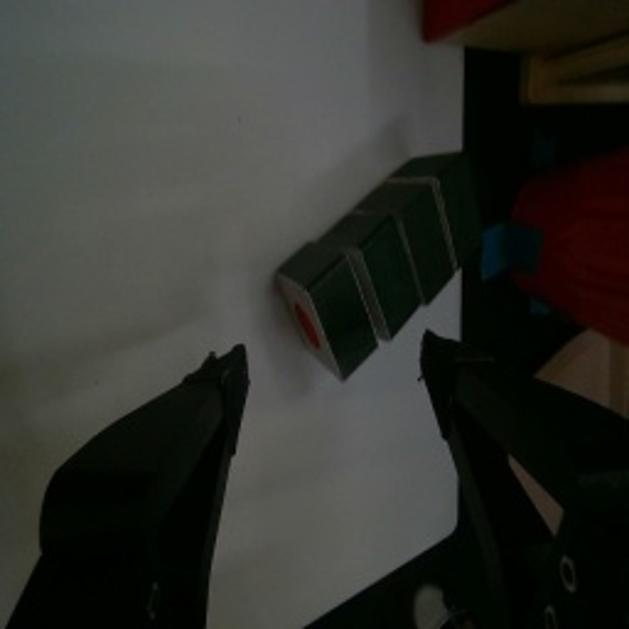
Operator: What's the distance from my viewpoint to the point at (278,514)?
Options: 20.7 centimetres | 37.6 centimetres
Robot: 20.7 centimetres
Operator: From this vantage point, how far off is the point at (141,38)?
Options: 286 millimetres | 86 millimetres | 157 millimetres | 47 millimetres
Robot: 157 millimetres
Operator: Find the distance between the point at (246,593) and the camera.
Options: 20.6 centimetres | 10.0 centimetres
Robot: 20.6 centimetres
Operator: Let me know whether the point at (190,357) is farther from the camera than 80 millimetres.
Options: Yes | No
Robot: Yes
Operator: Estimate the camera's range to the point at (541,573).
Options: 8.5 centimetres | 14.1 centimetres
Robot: 8.5 centimetres
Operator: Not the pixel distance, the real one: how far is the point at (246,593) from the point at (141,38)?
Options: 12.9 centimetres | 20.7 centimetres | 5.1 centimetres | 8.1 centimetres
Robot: 20.7 centimetres
